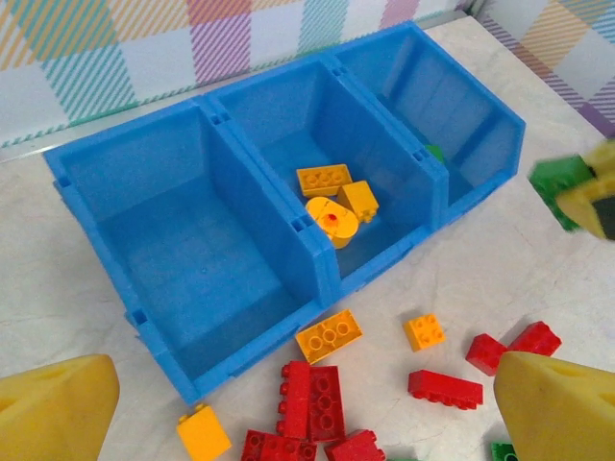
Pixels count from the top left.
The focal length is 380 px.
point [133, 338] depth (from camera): 37 cm
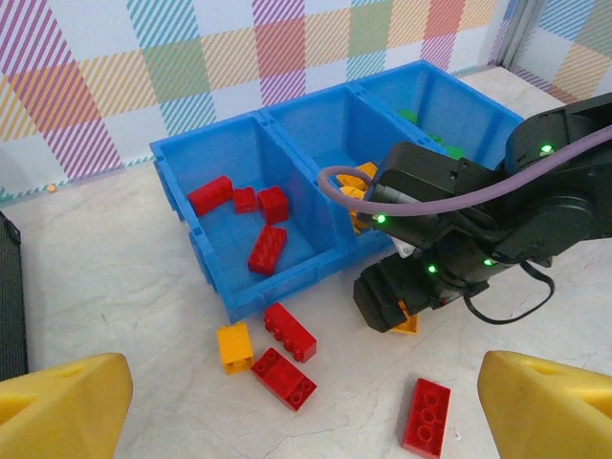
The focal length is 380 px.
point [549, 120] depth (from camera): 23 cm
